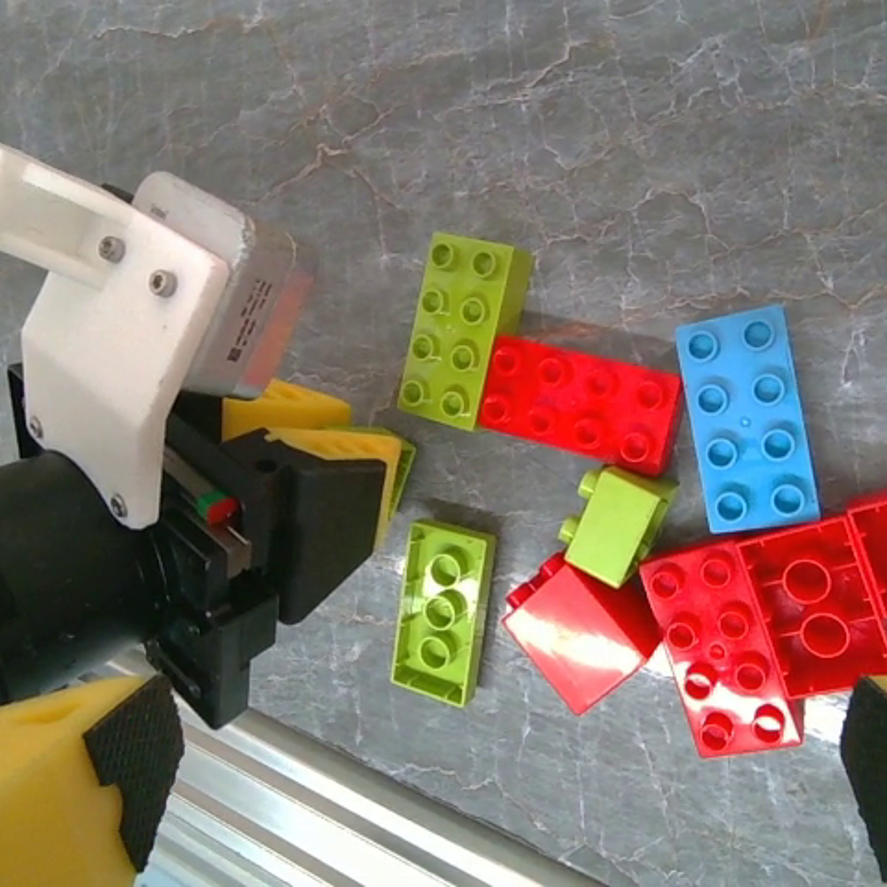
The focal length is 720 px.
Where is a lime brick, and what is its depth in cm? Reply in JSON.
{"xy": [475, 278], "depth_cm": 24.4}
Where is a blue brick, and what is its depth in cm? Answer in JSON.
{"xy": [734, 359], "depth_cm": 21.2}
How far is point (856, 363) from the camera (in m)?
0.216
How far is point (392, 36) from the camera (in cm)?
27.2
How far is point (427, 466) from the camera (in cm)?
27.7
